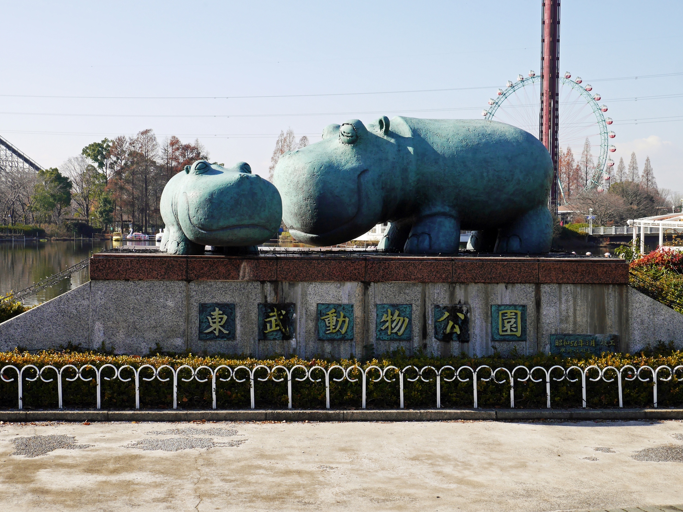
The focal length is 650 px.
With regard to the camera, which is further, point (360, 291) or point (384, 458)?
point (360, 291)

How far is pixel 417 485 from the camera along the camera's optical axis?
4.75 m

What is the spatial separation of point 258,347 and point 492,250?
3.91 meters

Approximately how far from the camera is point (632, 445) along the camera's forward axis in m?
5.82

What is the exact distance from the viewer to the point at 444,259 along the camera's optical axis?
758cm

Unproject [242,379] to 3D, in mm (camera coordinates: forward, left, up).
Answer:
(6695, 1012, -1271)

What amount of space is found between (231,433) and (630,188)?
58122mm

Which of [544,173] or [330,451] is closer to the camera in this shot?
[330,451]

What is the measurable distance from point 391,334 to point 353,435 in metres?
1.79

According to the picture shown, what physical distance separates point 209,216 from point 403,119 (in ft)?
9.77

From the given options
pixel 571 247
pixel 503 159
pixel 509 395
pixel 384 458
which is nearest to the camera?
pixel 384 458

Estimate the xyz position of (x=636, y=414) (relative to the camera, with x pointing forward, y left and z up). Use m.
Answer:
(6.67, -3.02, -1.62)

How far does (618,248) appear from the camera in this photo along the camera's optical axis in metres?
18.0

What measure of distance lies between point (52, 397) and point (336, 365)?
2.84m

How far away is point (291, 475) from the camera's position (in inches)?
193

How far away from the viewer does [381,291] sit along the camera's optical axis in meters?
7.59

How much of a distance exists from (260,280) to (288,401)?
151cm

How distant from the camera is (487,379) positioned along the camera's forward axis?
6875mm

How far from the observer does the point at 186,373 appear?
21.8 ft

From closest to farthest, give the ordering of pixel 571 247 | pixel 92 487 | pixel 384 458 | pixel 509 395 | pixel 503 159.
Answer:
pixel 92 487 → pixel 384 458 → pixel 509 395 → pixel 503 159 → pixel 571 247

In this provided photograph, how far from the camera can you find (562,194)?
226 feet

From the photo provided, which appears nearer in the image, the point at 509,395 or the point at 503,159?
the point at 509,395

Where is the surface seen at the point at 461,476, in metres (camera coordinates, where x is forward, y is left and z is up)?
(4.98, -0.91, -1.68)
